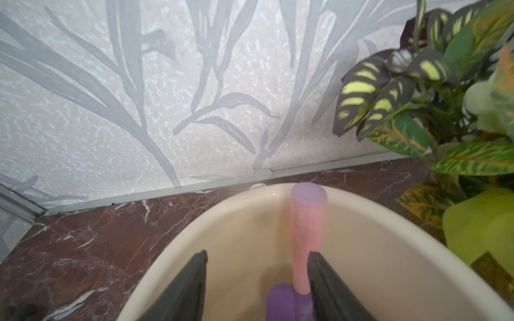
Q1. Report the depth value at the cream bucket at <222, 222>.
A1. 0.148 m.

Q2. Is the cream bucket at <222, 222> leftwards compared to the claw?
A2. Yes.

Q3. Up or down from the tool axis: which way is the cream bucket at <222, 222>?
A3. Down.

